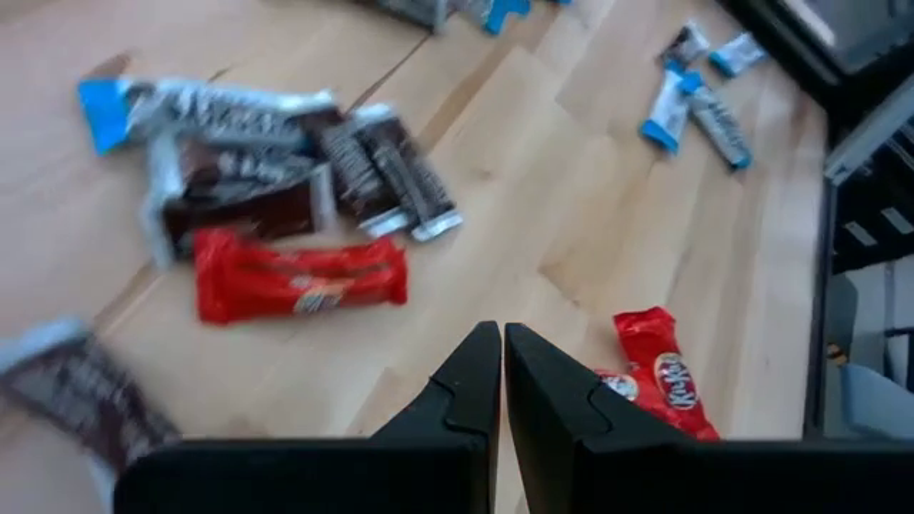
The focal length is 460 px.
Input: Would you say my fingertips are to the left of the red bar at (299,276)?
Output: No.
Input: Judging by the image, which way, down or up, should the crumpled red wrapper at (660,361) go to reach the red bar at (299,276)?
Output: Up.
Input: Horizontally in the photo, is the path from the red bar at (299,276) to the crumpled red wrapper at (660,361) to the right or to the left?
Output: Right.
